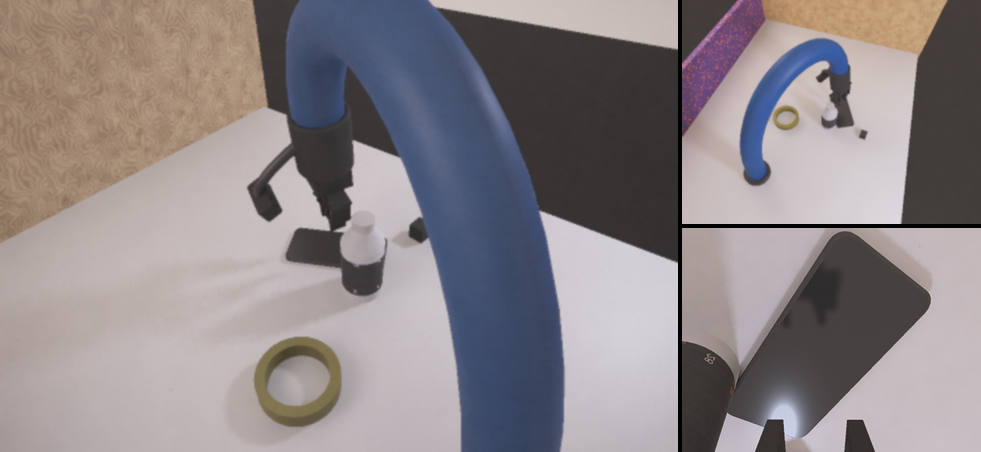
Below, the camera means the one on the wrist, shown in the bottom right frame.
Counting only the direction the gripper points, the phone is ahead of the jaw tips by 6 cm.
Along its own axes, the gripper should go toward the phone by 1 cm to the right and 2 cm up.
